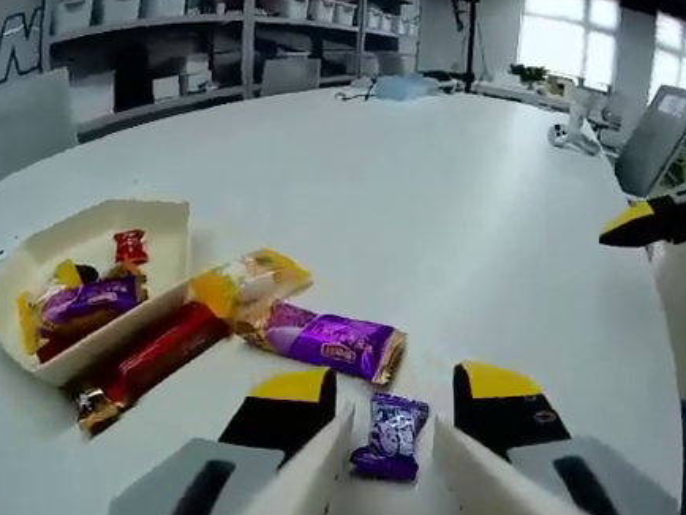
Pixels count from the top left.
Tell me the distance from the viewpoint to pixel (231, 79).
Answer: 2556 mm
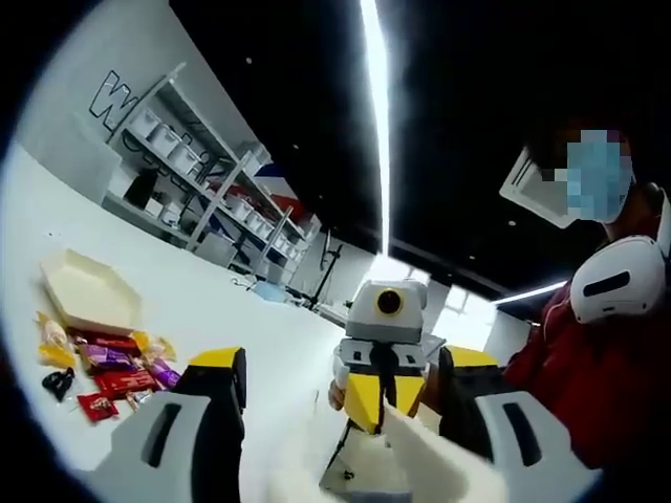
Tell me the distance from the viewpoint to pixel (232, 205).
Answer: 2666 mm
